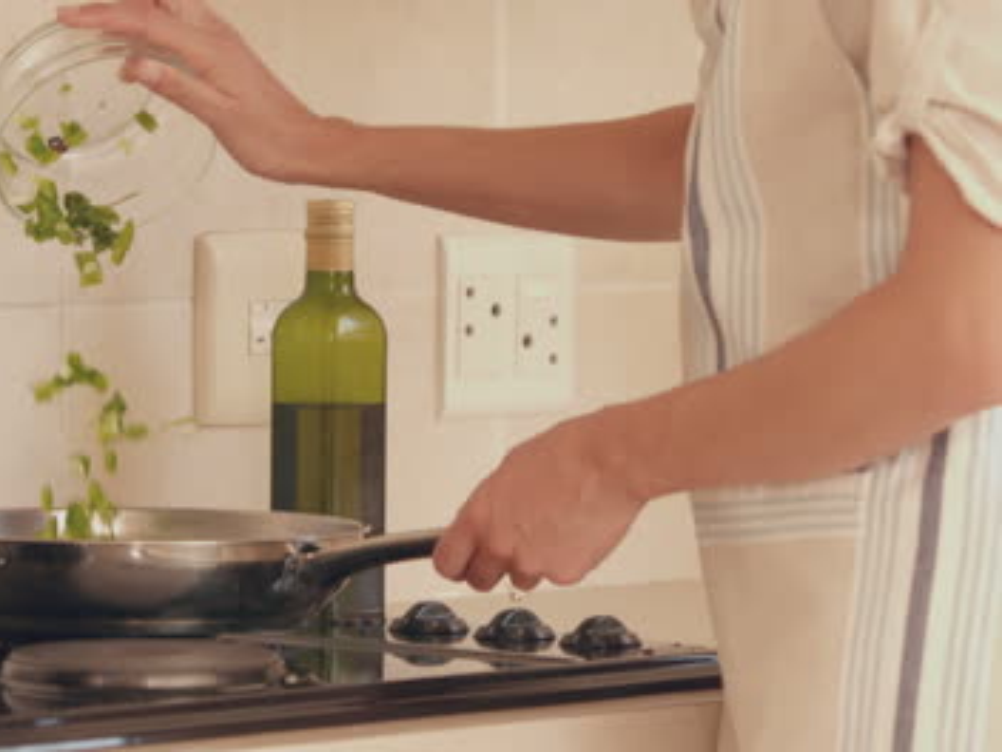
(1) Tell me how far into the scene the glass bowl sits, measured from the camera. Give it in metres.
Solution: Close to 2.83 m.
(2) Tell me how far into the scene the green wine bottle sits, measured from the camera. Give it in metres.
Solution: Close to 2.88 m.
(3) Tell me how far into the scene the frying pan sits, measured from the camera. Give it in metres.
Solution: Close to 2.59 m.
